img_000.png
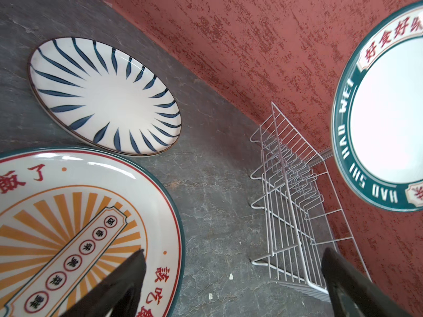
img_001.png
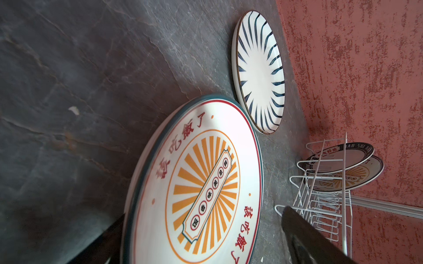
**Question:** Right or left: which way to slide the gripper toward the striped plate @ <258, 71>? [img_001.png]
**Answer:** Right

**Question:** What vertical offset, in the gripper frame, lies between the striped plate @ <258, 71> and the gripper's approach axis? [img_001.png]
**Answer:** Up 57 mm

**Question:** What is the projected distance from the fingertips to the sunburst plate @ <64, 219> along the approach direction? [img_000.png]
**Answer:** 68 mm

